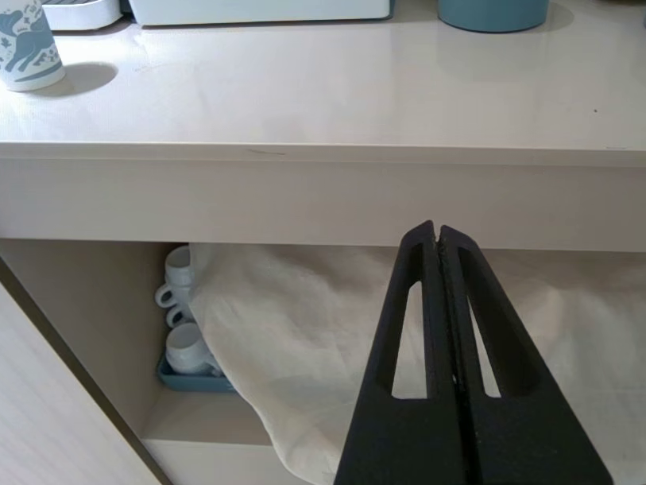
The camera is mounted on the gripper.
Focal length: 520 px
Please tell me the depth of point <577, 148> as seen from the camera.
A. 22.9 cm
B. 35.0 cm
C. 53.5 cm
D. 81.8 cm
B.
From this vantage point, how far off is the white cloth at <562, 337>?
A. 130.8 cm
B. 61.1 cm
B.
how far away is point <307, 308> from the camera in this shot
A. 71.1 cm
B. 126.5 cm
A.
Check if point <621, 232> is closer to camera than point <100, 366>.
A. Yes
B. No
A.
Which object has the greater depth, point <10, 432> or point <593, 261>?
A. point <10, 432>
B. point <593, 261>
A.
